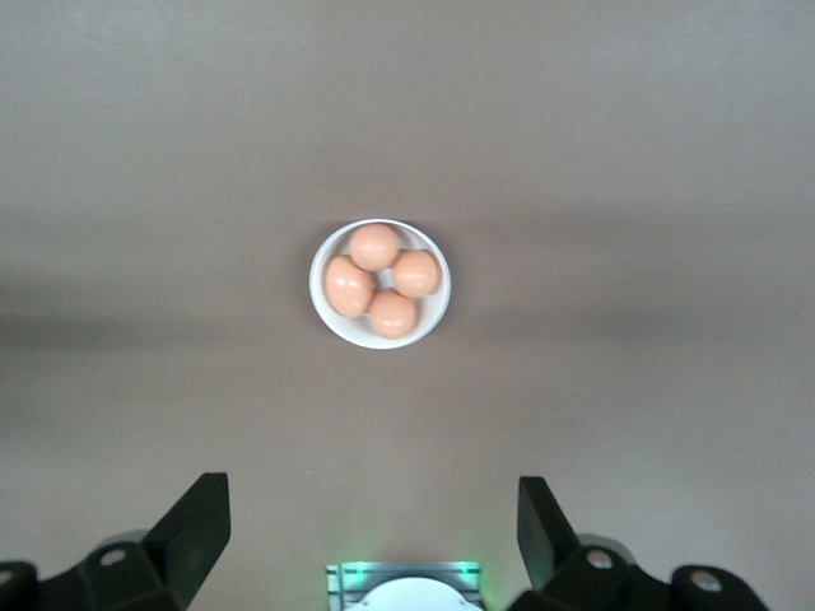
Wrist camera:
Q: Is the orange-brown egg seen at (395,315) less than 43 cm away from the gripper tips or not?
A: Yes
